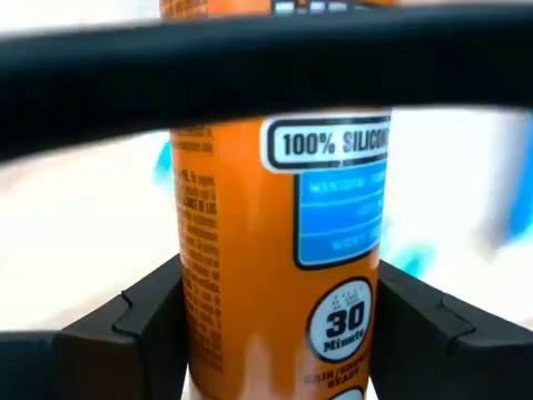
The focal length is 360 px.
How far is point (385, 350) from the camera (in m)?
0.080
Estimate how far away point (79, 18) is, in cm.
30.0
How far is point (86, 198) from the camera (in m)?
0.285
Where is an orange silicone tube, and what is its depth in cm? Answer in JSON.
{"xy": [279, 212], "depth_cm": 6.5}
